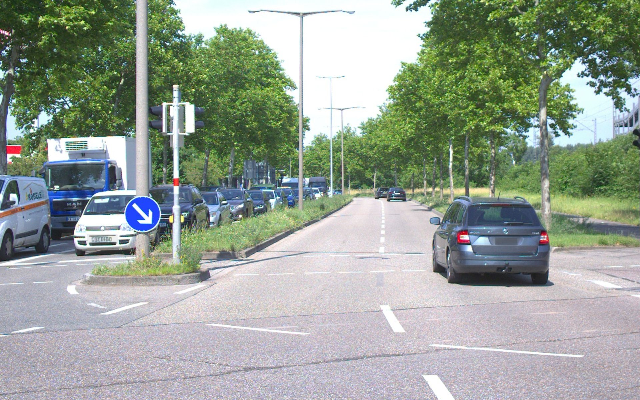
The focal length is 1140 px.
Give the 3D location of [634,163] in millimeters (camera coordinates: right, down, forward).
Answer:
(20410, -2100, 73600)

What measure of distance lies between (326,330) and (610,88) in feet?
77.4

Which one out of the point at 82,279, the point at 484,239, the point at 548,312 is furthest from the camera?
the point at 82,279

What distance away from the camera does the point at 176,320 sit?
13.8 m

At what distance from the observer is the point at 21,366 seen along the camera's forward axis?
1019 centimetres

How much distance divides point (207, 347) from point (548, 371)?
11.4 ft

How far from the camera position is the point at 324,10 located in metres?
56.3

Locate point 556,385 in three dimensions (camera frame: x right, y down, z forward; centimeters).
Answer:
(189, 148, 901)

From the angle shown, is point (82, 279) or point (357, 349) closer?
point (357, 349)

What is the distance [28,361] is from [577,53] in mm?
23661

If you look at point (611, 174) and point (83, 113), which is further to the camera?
point (611, 174)

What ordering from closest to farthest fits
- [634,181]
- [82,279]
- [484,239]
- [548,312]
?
1. [548,312]
2. [484,239]
3. [82,279]
4. [634,181]

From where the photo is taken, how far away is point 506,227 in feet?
58.8

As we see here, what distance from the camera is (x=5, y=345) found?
453 inches

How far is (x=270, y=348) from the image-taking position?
1124 cm

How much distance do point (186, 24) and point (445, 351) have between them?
43.8 metres

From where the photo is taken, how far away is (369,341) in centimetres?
1178

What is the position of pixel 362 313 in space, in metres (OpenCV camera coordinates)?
(0.57, 1.49, 14.57)

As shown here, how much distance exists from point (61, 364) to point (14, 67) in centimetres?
3473

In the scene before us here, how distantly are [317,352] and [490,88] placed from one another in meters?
43.1

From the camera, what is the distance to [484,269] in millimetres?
17754

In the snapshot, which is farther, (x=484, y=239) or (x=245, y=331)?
(x=484, y=239)

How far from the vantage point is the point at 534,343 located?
11.6m
